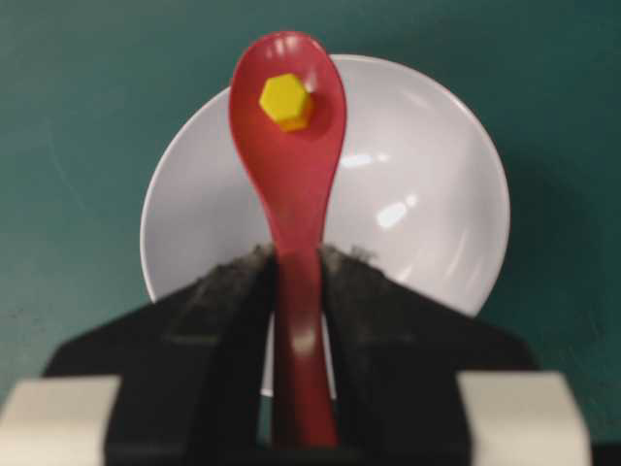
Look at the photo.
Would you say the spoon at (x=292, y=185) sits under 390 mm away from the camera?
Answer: Yes.
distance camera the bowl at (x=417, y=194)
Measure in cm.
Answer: 30.7 cm.
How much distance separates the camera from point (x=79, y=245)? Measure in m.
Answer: 0.353 m.
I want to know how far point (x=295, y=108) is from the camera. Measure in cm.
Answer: 17.1 cm.
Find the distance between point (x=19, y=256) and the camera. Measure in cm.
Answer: 35.7 cm.
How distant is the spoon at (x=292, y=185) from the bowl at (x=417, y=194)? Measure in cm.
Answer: 14.6 cm.
